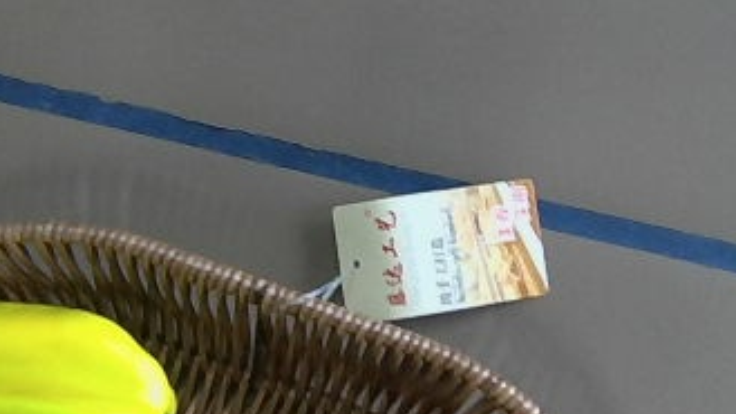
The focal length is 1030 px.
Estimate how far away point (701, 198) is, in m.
0.371
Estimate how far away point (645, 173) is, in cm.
37.2
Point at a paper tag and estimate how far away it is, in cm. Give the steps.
Location: (423, 253)
Opposite edges: (342, 265), (539, 237)
Size in the image = √((539 − 342)² + (265 − 237)²) = 199 px
Actual size ≈ 7.0 cm
Distance from the camera = focal length × actual size ÷ size in the image = 1030 × 7.0 ÷ 199 = 36.2 cm
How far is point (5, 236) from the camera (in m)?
0.325
